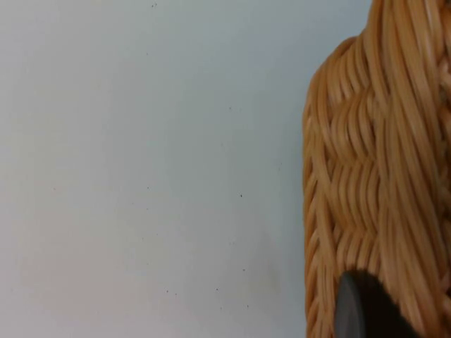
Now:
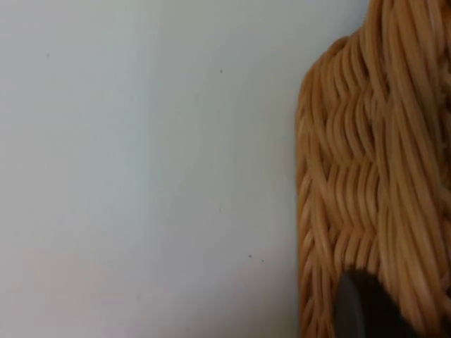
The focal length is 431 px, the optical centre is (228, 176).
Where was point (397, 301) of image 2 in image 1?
on the gripper
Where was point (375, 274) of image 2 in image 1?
on the gripper
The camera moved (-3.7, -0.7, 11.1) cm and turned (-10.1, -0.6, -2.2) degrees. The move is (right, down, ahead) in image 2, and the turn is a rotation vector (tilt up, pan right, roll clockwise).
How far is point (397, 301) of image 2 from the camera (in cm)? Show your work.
Match in image 1: it moves with the camera, so can't triangulate
Depth by eye ≈ 9.4 cm
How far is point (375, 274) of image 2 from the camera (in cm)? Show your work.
Match in image 1: it moves with the camera, so can't triangulate
Depth by eye ≈ 10.5 cm
